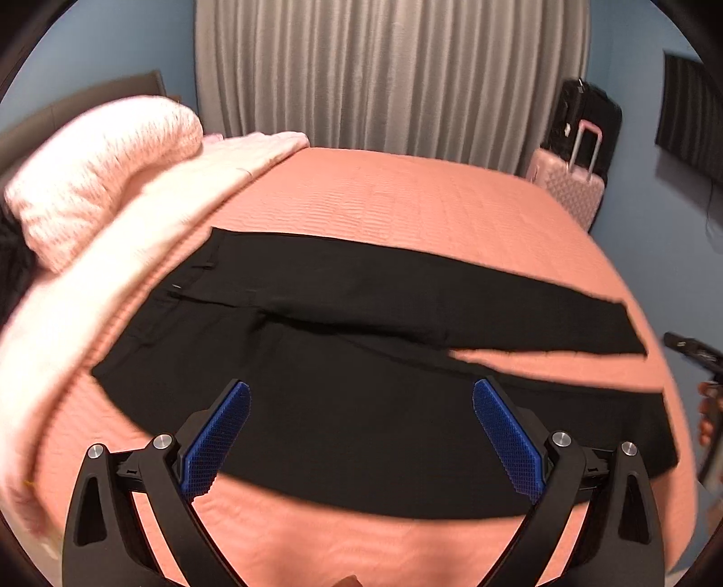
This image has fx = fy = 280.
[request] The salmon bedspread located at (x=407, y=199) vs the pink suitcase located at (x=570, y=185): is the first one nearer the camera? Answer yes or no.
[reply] Yes.
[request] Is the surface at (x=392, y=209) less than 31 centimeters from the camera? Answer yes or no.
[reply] No.
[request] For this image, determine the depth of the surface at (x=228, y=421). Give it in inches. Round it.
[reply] About 3 inches.
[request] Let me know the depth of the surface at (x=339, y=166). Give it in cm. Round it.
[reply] About 91 centimeters.
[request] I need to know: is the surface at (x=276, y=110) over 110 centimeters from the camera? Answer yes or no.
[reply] Yes.
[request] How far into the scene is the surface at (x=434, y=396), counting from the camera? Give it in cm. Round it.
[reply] About 31 centimeters.
